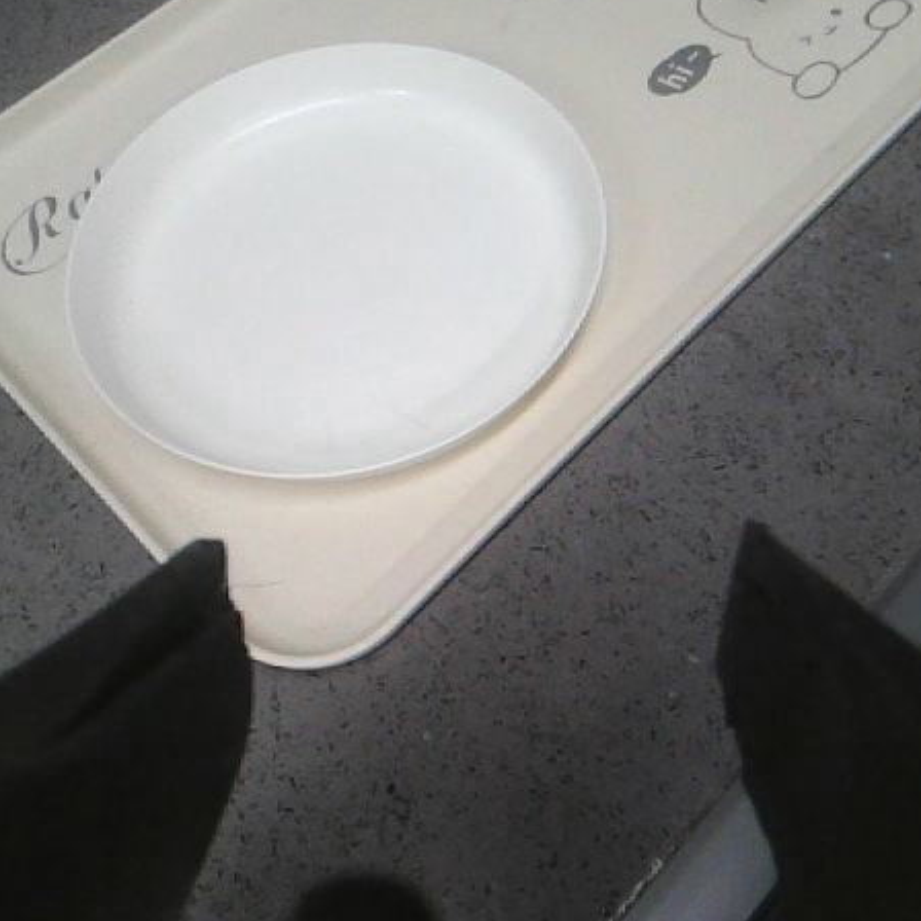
In image terms, the vertical direction the plate at (338,260) must move to reach the tray at (730,75) is up.
Moving the tray at (730,75) over to the plate at (338,260) requires a horizontal shift in the frame to the left.
